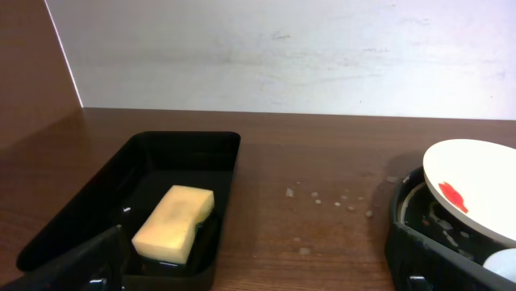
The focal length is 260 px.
One statement says the tray near (164, 158) is right of the image centre; another says it is left. Which should be rejected, the second or the first? the first
Which half of the picture would contain the part of the tray near (164, 158), right or left, after a flip that keeps the left and right edges where they are? left
